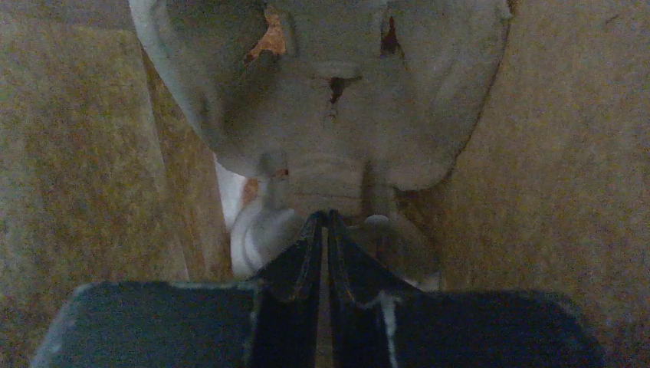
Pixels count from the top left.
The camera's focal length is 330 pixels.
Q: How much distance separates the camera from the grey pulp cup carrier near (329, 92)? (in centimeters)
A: Approximately 15.9 cm.
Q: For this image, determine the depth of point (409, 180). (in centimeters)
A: About 15.6 cm.
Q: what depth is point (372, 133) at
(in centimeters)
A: Around 15.9 cm.
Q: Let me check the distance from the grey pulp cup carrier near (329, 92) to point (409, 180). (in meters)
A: ~0.057 m
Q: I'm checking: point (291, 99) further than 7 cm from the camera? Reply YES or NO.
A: YES
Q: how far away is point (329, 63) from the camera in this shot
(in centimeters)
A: I'd estimate 15.8 cm.
